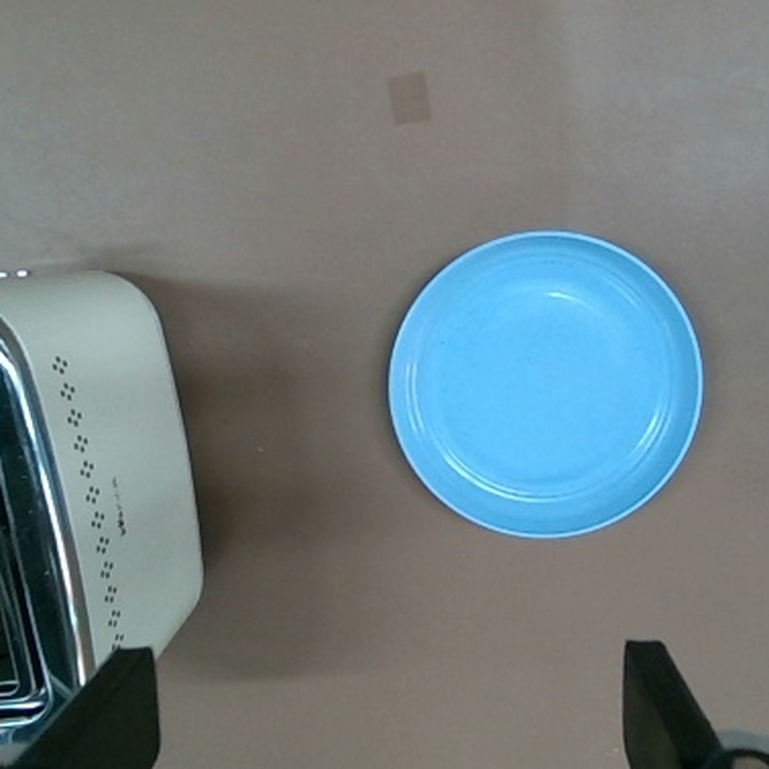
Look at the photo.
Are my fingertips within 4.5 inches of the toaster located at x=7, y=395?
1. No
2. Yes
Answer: 1
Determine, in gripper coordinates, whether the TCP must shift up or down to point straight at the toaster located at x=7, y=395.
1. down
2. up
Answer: 2
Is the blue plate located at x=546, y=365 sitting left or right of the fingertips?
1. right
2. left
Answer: 1
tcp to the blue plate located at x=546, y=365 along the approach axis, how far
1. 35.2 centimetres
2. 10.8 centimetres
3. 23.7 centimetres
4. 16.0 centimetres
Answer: 1
